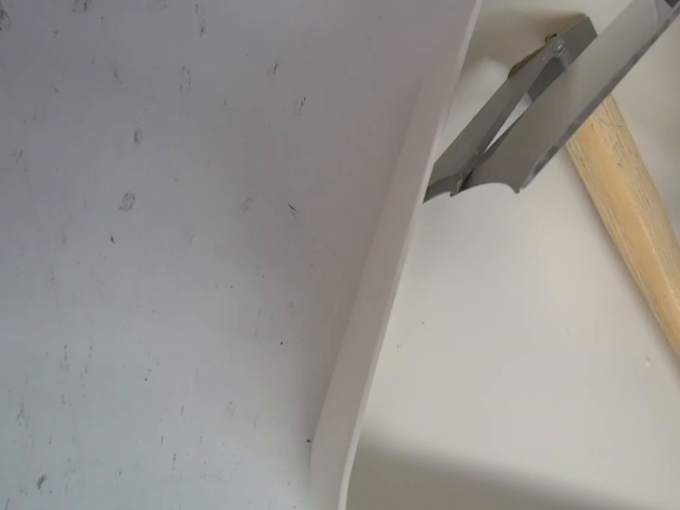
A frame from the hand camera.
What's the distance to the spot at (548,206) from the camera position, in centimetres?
26.6cm
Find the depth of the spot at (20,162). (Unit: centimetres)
20.4cm
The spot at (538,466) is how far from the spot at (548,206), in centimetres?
13.1cm
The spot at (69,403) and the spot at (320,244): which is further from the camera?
the spot at (320,244)
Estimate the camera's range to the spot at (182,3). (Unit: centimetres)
22.8cm
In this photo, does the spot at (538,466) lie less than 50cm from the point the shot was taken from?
yes
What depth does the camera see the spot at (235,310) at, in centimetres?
21.6cm
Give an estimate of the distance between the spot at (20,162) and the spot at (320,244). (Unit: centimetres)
10.8cm
